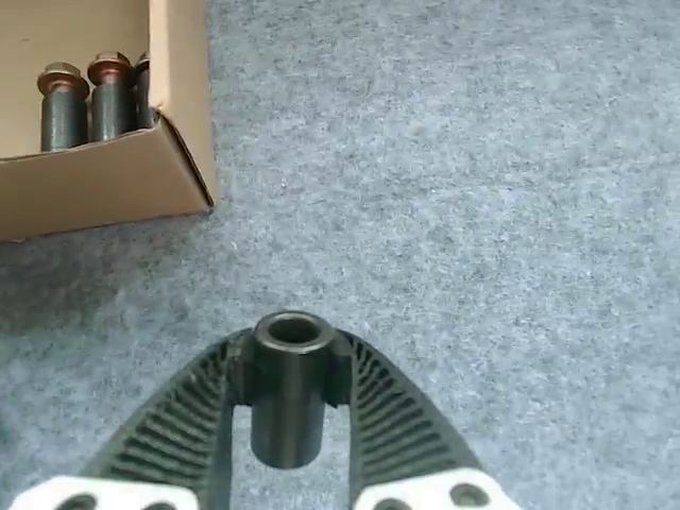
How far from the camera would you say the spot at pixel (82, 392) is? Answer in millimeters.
184mm.

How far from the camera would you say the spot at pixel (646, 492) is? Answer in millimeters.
165mm.

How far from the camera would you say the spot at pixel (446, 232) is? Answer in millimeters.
204mm.

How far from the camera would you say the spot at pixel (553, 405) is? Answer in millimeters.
177mm.

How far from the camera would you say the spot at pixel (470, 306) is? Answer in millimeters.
192mm.

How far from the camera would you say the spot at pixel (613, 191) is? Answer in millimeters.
211mm.

